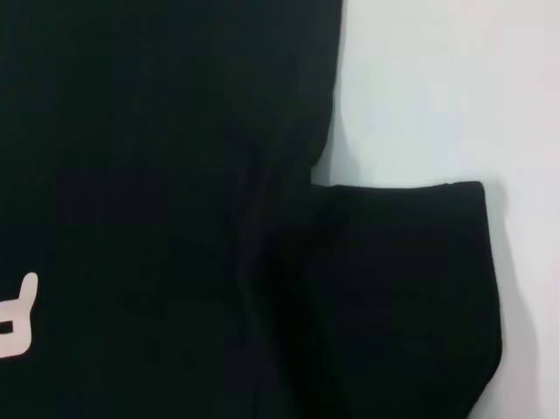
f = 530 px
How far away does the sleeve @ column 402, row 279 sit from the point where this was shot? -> 22.1cm
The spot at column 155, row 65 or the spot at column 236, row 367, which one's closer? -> the spot at column 236, row 367
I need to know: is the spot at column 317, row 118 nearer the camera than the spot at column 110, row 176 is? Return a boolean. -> true
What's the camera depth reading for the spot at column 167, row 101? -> 32.1cm
